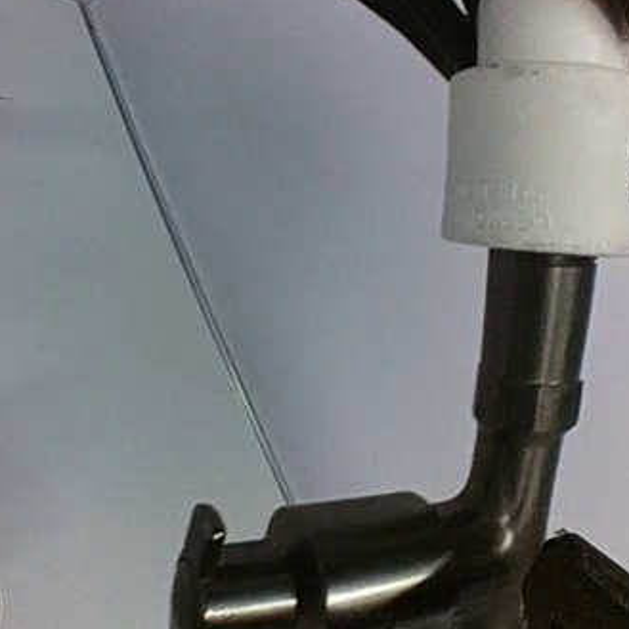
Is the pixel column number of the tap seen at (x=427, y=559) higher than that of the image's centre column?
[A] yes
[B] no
A
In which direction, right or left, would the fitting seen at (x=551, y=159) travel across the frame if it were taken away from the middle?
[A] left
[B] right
B
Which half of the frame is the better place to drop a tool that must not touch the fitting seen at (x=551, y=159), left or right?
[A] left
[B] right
A
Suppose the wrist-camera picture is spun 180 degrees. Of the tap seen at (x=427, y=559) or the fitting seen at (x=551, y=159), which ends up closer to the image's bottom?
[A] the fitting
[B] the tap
A
